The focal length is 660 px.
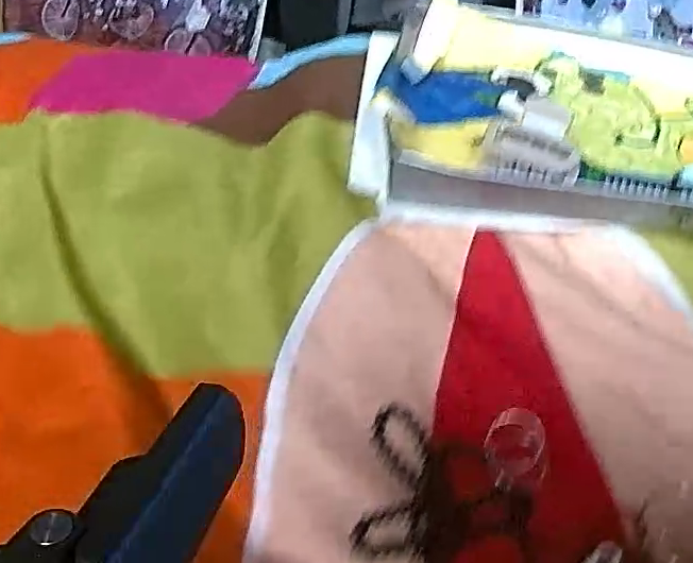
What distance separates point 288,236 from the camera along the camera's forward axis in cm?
37.5

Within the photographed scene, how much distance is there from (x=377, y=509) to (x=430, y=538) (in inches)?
1.10

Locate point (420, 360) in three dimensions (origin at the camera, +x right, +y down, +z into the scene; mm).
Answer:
(38, 42, 340)

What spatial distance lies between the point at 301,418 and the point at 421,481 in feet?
0.215

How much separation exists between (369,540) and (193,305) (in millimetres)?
159

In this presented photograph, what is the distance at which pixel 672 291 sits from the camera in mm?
360

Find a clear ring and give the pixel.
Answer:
[518, 442]

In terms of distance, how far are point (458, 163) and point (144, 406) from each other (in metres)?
0.247

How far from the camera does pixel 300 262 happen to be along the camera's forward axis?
1.194ft

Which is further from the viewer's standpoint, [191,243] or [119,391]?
[191,243]

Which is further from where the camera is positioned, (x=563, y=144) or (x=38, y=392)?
(x=563, y=144)

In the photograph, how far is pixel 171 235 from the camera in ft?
1.295

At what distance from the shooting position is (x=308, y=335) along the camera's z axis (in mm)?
338

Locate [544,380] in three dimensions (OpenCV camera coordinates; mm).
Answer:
(106, 56, 341)

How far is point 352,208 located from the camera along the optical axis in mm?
390

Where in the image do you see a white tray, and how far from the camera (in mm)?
(619, 217), 373 mm

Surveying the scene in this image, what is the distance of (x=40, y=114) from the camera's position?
1.629ft

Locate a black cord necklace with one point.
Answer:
(437, 519)

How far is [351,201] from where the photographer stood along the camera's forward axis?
393 millimetres

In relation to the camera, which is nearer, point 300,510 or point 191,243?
point 300,510
